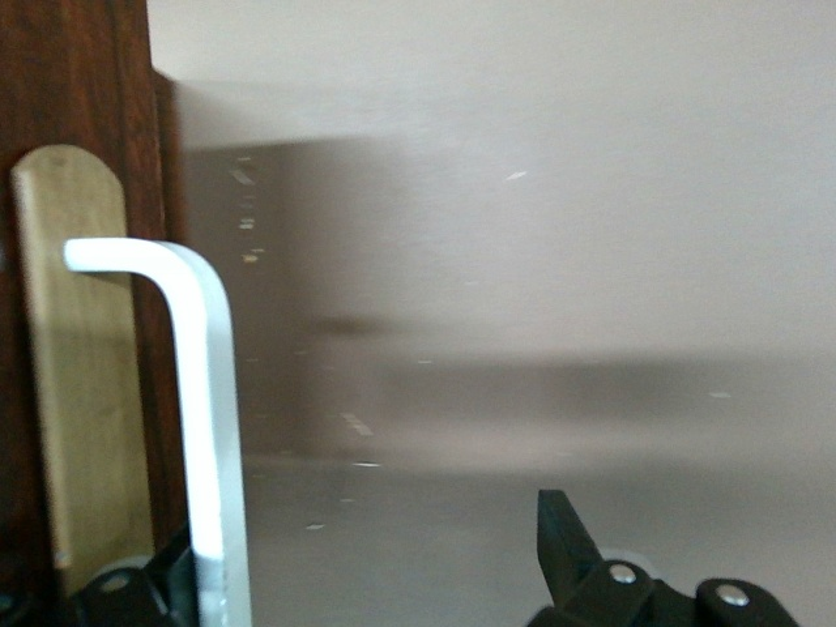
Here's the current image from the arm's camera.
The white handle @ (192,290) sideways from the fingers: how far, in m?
left by 0.038
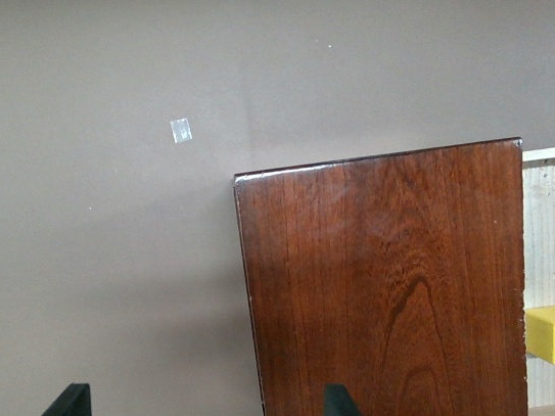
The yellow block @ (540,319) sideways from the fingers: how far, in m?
right by 0.349
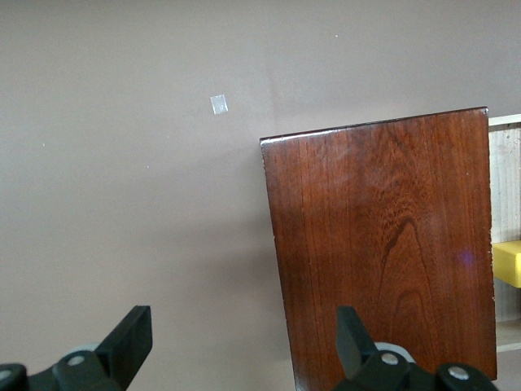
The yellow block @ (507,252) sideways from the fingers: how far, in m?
right by 0.344
